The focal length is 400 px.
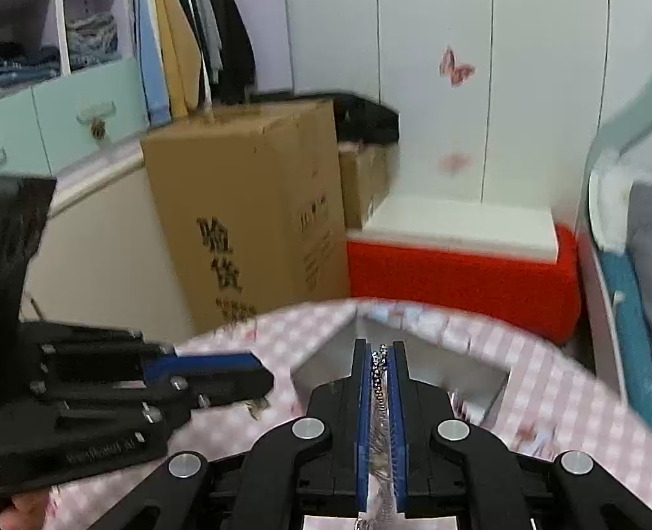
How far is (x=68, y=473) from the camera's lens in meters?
0.093

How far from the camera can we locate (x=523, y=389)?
31.8cm

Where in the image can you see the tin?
(312, 375)

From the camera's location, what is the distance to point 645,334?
64.3 cm

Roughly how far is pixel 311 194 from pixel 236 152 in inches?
9.15

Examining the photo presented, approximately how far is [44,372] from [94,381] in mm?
36

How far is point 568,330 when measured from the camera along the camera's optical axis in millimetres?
1109

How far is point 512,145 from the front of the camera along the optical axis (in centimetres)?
122.0

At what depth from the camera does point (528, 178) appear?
49.24 inches

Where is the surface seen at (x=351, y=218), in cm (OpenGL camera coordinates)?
(8.1, 14.7, -125.9)

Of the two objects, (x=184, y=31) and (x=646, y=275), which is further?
(x=184, y=31)

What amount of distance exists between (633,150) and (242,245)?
128.0cm

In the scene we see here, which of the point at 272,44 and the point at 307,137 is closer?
the point at 307,137

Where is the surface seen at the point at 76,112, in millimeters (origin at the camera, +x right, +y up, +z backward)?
(-679, 391, -852)

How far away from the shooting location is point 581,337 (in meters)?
1.153

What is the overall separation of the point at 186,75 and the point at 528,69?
3.554ft

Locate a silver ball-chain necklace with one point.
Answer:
(378,452)

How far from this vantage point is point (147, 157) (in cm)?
96.3

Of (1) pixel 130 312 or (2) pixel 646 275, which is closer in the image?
(2) pixel 646 275
